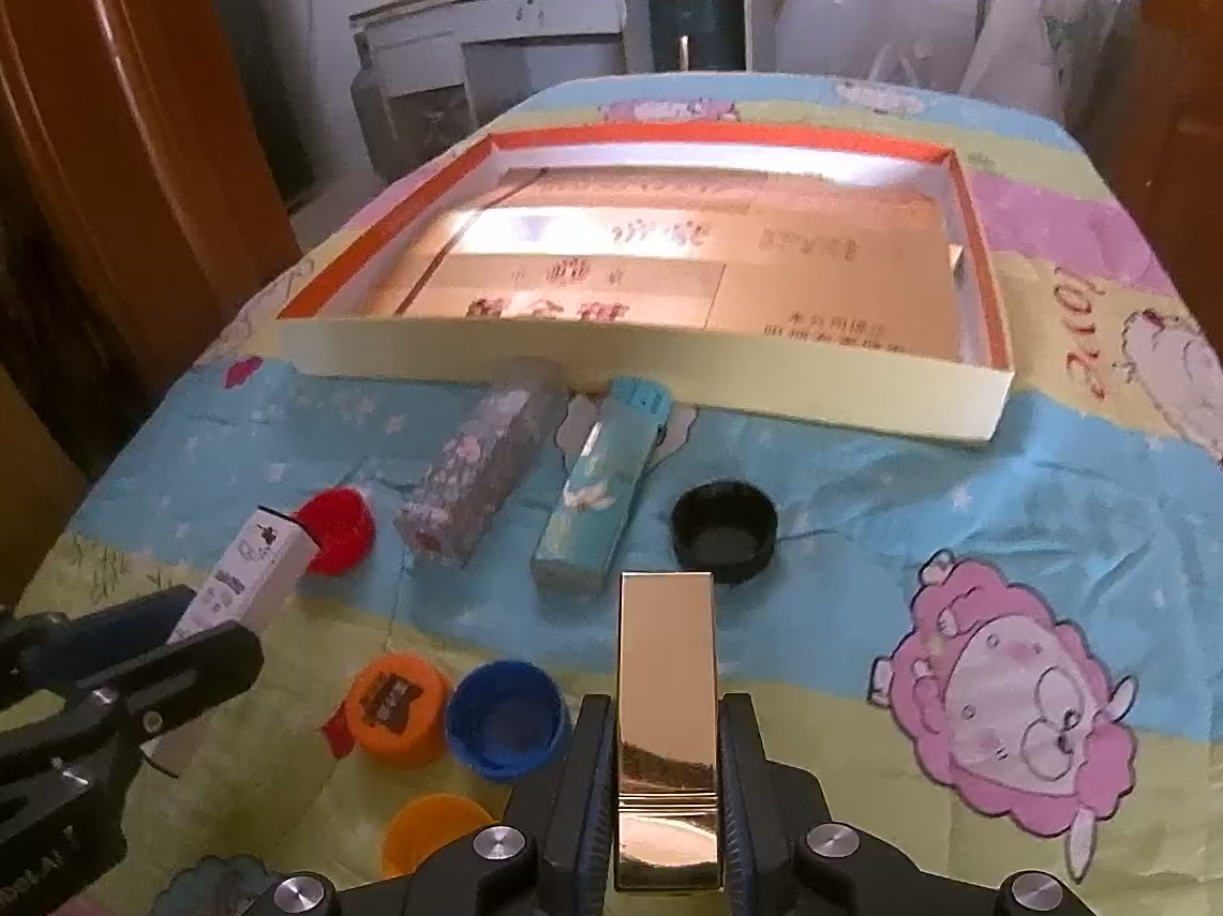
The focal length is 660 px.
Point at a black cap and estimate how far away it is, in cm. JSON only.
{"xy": [722, 522], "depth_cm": 19.1}
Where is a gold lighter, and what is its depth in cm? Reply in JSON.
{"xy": [669, 681], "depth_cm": 11.4}
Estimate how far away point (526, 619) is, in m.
0.184
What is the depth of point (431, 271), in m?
0.305
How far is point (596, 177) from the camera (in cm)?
36.8
